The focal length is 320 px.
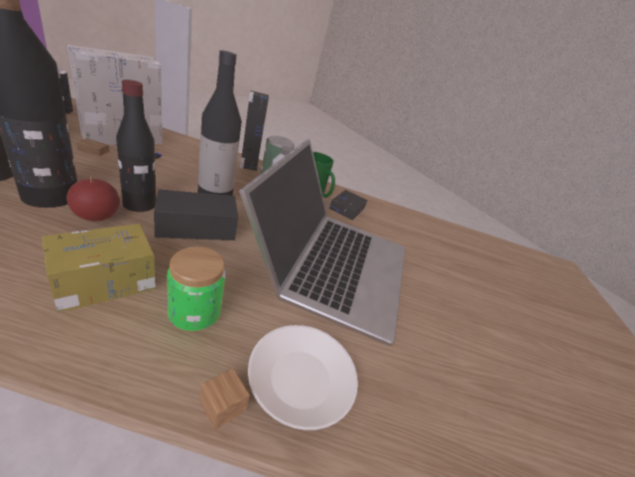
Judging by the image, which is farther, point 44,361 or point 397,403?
point 397,403

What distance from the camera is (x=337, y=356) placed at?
462 mm

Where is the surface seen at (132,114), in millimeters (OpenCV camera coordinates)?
(-308, -206, 538)

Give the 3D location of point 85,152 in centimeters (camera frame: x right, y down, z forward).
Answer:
(-54.2, -20.1, 75.5)

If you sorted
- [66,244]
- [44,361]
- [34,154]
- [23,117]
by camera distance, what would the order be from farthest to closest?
[34,154] > [23,117] > [66,244] > [44,361]

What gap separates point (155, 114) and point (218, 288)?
2.076ft

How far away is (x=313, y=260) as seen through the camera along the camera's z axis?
2.061 ft

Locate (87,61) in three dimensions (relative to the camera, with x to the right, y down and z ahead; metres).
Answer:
(-0.493, -0.380, 0.693)

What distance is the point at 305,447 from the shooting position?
370mm

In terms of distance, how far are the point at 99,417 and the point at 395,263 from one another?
550 mm

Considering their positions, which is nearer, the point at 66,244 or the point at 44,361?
the point at 44,361

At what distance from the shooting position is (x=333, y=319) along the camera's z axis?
0.525m

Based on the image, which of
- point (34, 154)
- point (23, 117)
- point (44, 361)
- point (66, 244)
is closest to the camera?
point (44, 361)

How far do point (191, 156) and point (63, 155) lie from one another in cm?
35.1

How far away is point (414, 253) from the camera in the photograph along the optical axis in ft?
2.530

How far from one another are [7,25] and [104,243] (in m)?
0.321

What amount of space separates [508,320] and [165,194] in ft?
2.364

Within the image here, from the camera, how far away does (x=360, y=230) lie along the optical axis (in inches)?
30.39

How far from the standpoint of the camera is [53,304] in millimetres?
431

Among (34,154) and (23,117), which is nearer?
(23,117)

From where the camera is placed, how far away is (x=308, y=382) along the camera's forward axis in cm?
43.2

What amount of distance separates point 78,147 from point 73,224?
0.300 metres

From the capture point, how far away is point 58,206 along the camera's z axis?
582mm
